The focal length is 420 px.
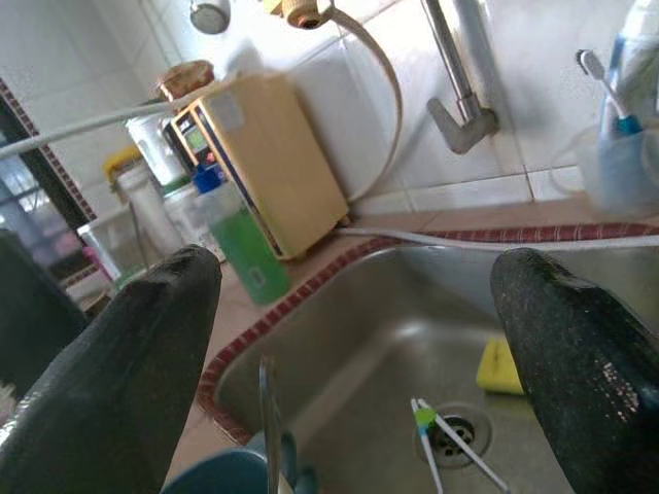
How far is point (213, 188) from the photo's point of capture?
0.54m

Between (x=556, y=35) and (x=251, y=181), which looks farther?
(x=251, y=181)

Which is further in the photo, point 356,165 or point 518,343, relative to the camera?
point 356,165

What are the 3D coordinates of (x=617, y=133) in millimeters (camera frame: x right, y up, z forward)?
(235, 88, 338)

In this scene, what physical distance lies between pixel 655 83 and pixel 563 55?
9.5cm

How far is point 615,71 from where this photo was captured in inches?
11.97

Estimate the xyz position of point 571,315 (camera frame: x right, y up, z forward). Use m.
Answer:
(0.040, -0.013, 0.069)

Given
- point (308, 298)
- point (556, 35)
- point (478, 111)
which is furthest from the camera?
point (308, 298)

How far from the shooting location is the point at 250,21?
0.68 meters

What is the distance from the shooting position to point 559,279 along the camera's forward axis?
0.253 feet

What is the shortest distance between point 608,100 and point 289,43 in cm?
47.0

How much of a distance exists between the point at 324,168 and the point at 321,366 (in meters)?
0.32

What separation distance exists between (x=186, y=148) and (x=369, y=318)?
0.40 m

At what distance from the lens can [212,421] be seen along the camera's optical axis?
0.39 meters

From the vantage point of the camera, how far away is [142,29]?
0.91 m

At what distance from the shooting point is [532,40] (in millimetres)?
404

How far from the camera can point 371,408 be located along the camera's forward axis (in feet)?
1.77

